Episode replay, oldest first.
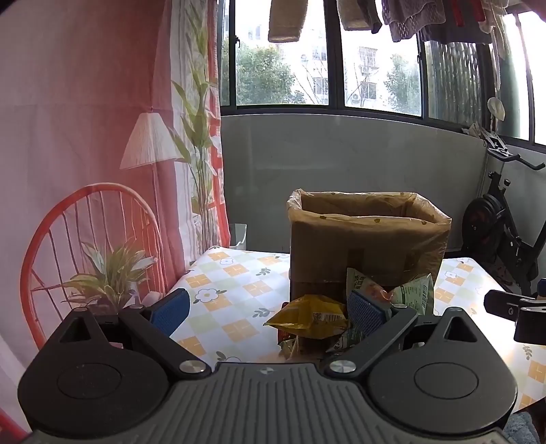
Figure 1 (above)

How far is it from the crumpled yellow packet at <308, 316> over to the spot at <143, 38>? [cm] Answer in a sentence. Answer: That's roughly 65.1 centimetres.
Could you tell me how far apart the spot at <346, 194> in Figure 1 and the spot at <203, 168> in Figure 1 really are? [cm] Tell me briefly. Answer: Estimated: 48.6 centimetres.
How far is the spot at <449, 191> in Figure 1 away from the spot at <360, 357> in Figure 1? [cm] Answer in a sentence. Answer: I get 213.5 centimetres.
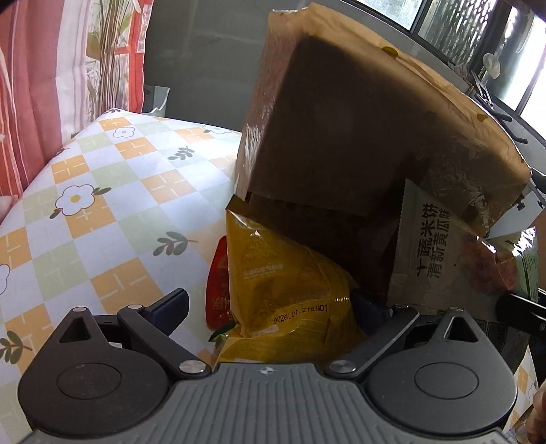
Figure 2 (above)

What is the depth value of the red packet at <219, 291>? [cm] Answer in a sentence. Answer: I'd say 21.3 centimetres.
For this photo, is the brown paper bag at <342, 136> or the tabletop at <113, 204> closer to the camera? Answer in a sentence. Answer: The brown paper bag is the nearer one.
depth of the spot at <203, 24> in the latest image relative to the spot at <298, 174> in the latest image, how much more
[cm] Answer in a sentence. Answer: I'd say 77.0 centimetres.
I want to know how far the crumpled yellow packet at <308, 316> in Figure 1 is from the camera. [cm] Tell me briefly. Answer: About 35.8 centimetres from the camera.
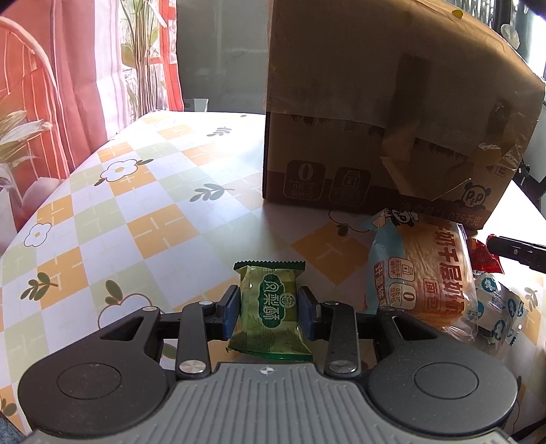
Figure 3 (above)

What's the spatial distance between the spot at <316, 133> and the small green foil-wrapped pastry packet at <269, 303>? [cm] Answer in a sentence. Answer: The distance is about 14.2 centimetres.
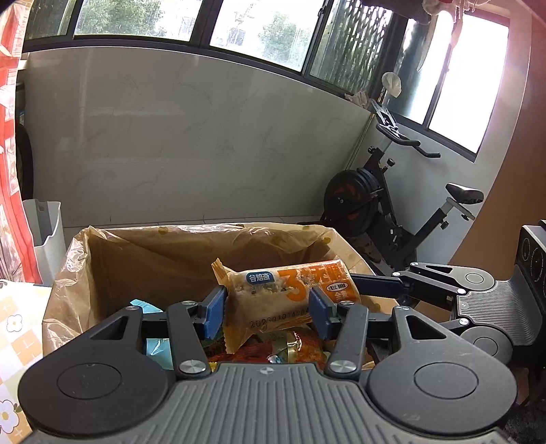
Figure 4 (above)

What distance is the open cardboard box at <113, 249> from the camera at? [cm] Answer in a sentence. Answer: I'd say 22.6 centimetres.
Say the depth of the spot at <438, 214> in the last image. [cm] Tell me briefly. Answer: Approximately 118.8 centimetres.
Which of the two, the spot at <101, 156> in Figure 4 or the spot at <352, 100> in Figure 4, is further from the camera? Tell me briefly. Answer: The spot at <352, 100> in Figure 4, by depth.
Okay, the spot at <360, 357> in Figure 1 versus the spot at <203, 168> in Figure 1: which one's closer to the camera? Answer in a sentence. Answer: The spot at <360, 357> in Figure 1 is closest.
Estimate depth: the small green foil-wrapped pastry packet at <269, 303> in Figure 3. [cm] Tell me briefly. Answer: Close to 14.0 centimetres.
